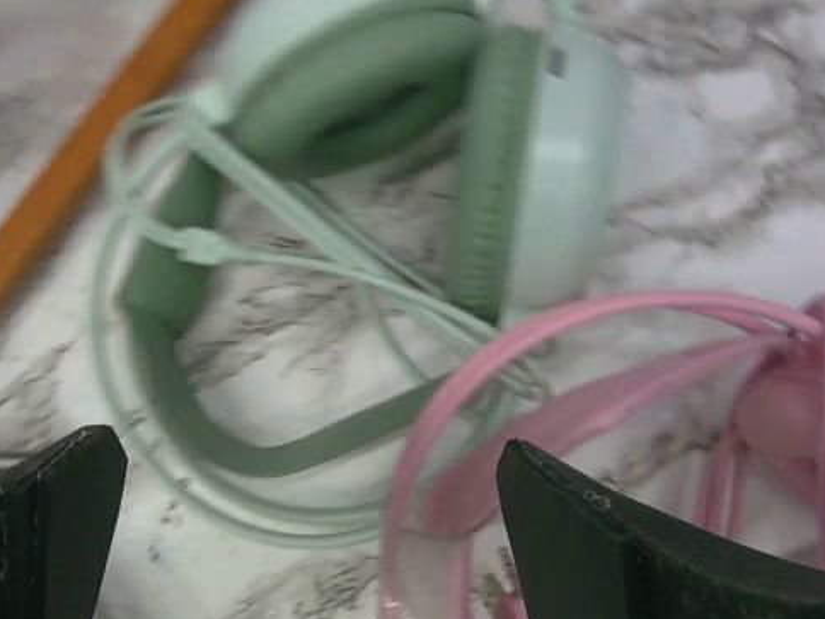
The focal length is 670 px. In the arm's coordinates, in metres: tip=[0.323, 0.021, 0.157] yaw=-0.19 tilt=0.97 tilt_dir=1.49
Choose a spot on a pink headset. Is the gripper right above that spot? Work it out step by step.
Pink headset: at (798, 418)
Spot straight below the gripper: (364, 449)
Gap right in the image ≈ 0.132 m
Gap up in the image ≈ 0.008 m
Image right, in the arm's axes = (cos(yaw), sin(yaw)) = (cos(-0.19), sin(-0.19)) = (0.982, -0.189)
Image up, in the arm's axes = (-sin(yaw), cos(yaw)) = (0.189, 0.982)
Move = gap right × image right + gap up × image up = 0.132 × (0.982, -0.189) + 0.008 × (0.189, 0.982) = (0.131, -0.017) m
Goal = tip + move = (0.323, 0.021) + (0.131, -0.017) = (0.454, 0.004) m
Distance to move = √(0.131² + (-0.017)²) = 0.132 m
Lined up (within 0.02 m)? 0.132 ≥ 0.02, so no
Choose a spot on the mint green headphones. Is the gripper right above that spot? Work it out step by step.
Mint green headphones: at (351, 57)
Spot straight below the gripper: (364, 449)
Gap right in the image ≈ 0.005 m
Gap up in the image ≈ 0.127 m
Image right, in the arm's axes = (cos(yaw), sin(yaw)) = (cos(-0.19), sin(-0.19)) = (0.982, -0.189)
Image up, in the arm's axes = (-sin(yaw), cos(yaw)) = (0.189, 0.982)
Move = gap right × image right + gap up × image up = 0.005 × (0.982, -0.189) + 0.127 × (0.189, 0.982) = (0.029, 0.124) m
Goal = tip + move = (0.323, 0.021) + (0.029, 0.124) = (0.352, 0.145) m
Distance to move = √(0.029² + 0.124²) = 0.127 m
Lined up (within 0.02 m)? 0.127 ≥ 0.02, so no
